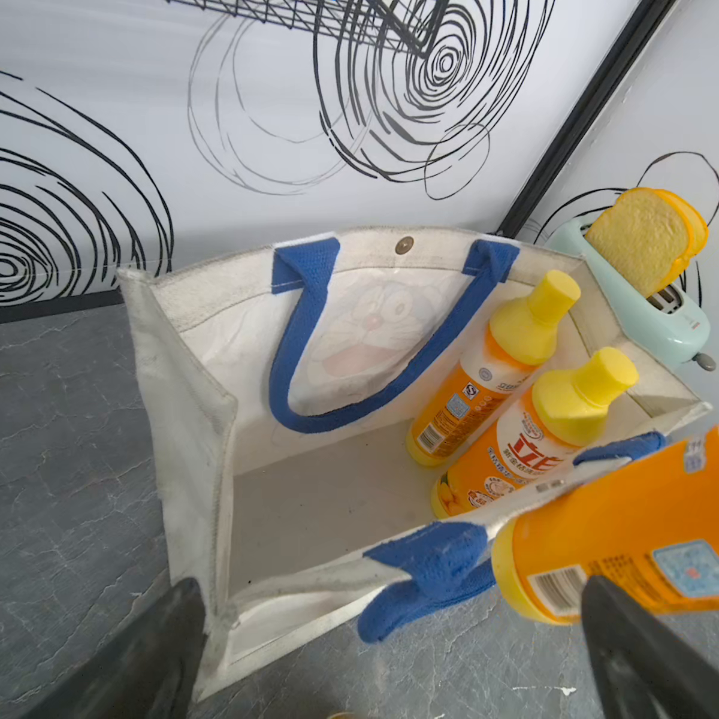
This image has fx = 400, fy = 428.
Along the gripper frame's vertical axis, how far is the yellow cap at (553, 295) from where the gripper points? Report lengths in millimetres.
It's 4 mm up.
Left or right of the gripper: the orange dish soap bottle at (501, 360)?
I'd say right.
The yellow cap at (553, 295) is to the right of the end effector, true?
yes
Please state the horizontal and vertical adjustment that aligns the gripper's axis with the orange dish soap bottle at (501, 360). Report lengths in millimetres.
Go 85 mm right and 50 mm down.
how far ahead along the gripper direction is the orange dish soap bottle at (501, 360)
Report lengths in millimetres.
Close to 214 mm.
